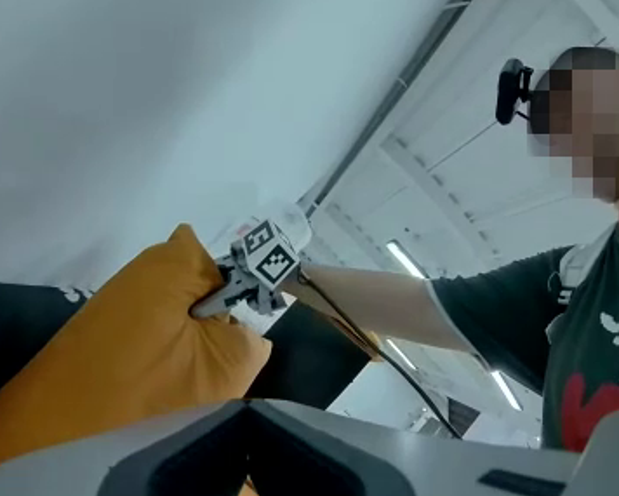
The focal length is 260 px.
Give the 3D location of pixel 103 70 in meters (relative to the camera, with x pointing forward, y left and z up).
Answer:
(0.199, 0.206, 0.200)

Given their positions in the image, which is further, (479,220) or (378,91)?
(479,220)

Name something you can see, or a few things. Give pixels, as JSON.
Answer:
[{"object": "cushion", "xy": [105, 366]}]

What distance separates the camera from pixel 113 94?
23.3cm

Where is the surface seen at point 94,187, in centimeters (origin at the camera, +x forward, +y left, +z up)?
(29.9, 30.6, 9.8)

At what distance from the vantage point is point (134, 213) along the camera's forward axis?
1.430 ft

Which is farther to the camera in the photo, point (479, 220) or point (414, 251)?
point (414, 251)

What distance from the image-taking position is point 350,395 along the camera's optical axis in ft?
14.532

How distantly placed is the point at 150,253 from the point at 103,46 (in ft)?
0.908

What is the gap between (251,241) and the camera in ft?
1.318

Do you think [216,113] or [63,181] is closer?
[63,181]

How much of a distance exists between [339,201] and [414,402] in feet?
13.592

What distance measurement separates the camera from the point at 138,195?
411 millimetres

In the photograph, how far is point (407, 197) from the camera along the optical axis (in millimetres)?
2878

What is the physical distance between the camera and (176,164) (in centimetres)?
45.4

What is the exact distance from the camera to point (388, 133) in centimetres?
217.4

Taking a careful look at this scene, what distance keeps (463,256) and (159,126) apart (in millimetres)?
3189

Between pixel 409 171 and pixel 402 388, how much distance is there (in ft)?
13.752
